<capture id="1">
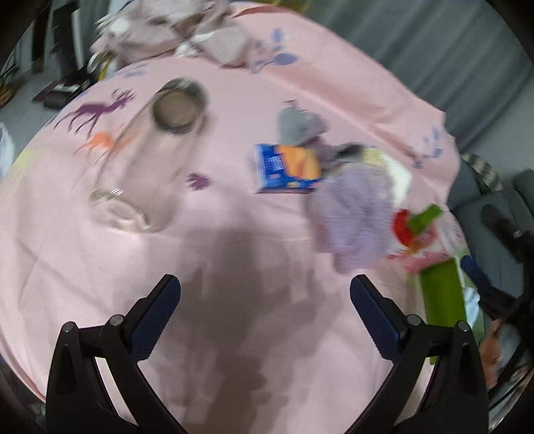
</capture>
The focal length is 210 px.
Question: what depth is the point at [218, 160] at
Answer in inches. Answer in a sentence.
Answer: The point at [218, 160] has a depth from the camera of 8.6 inches.

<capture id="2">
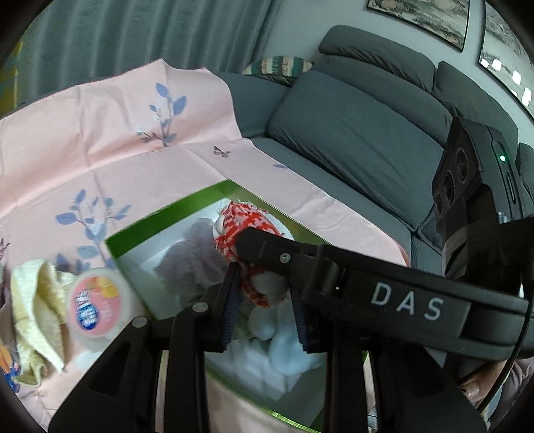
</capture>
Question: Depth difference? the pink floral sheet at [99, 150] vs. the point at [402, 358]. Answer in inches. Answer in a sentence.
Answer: From the camera, the pink floral sheet at [99, 150] is more distant than the point at [402, 358] by 12.1 inches.

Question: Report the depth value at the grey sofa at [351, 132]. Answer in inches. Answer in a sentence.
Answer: The grey sofa at [351, 132] lies at roughly 24.0 inches from the camera.

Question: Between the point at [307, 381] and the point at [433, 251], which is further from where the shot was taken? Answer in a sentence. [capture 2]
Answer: Of the point at [433, 251] and the point at [307, 381], the more distant from the viewpoint is the point at [433, 251].

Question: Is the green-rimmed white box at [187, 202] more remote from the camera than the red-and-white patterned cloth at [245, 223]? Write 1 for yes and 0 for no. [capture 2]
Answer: 1

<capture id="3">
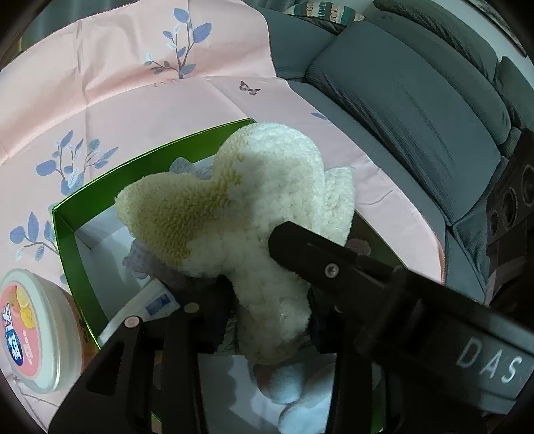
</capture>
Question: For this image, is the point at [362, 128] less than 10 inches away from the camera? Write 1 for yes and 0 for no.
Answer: 0

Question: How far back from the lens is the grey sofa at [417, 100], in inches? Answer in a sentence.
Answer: The camera sees the grey sofa at [417, 100] at a depth of 15.2 inches.

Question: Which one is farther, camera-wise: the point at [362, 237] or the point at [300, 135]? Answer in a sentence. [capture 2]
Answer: Seen from the camera, of the point at [362, 237] and the point at [300, 135] the further one is the point at [300, 135].

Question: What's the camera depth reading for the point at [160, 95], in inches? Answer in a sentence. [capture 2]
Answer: Relative to the camera, the point at [160, 95] sits at a depth of 16.0 inches.

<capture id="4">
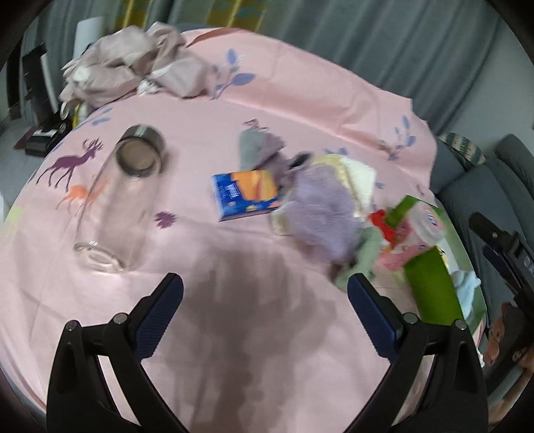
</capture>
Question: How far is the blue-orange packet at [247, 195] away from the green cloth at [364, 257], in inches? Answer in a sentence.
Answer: The segment joining the blue-orange packet at [247, 195] and the green cloth at [364, 257] has a length of 5.7 inches.

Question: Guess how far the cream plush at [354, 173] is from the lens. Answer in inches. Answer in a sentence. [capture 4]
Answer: Measured from the camera, the cream plush at [354, 173] is 10.6 inches away.

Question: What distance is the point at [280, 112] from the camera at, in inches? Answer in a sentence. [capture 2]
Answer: The scene depth at the point at [280, 112] is 28.5 inches.

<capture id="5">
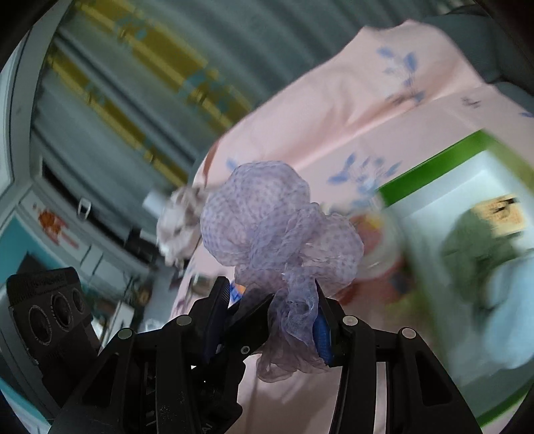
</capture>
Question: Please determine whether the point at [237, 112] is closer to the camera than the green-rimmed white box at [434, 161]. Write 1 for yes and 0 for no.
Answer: 0

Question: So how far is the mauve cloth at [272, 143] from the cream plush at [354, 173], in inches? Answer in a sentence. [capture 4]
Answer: Measured in 3D, the distance from the mauve cloth at [272, 143] to the cream plush at [354, 173] is 4.9 inches.

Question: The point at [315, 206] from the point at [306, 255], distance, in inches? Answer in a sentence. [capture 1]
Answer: A string stretched from the point at [315, 206] to the point at [306, 255] would measure 2.0 inches.

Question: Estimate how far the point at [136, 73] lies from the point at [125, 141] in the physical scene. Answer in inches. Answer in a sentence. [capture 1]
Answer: Between the point at [125, 141] and the point at [136, 73], the distance is 7.8 inches.

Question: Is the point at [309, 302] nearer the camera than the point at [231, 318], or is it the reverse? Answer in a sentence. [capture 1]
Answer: When the point at [309, 302] and the point at [231, 318] are compared by distance to the camera, the closer is the point at [231, 318].

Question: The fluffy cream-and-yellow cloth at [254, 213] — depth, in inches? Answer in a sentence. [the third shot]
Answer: The depth of the fluffy cream-and-yellow cloth at [254, 213] is 3.5 inches.

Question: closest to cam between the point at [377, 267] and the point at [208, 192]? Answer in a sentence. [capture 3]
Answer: Of the two, the point at [377, 267] and the point at [208, 192], the one nearest the camera is the point at [377, 267].

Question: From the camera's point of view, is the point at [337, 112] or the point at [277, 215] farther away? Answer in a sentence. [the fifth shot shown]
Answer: Between the point at [277, 215] and the point at [337, 112], the more distant from the lens is the point at [337, 112].

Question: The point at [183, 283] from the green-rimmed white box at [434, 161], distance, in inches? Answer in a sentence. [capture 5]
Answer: The direct distance between the point at [183, 283] and the green-rimmed white box at [434, 161] works out to 27.2 inches.

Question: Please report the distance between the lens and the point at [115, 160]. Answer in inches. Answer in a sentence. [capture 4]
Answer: The camera's distance to the point at [115, 160] comes out to 7.8 inches.

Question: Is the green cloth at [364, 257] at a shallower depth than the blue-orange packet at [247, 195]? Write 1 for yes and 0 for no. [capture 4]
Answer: 1

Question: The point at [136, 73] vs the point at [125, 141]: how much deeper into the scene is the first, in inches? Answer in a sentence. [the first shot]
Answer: The point at [136, 73] is farther from the camera than the point at [125, 141] by 2.4 inches.

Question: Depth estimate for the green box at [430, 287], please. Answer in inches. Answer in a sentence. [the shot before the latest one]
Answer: The estimated depth of the green box at [430, 287] from the camera is 8.8 inches.

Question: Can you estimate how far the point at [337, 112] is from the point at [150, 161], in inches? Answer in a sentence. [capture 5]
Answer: From the point at [150, 161] to the point at [337, 112] it is 45.6 inches.

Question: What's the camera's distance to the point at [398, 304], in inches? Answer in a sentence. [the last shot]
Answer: Measured from the camera, the point at [398, 304] is 7.5 inches away.

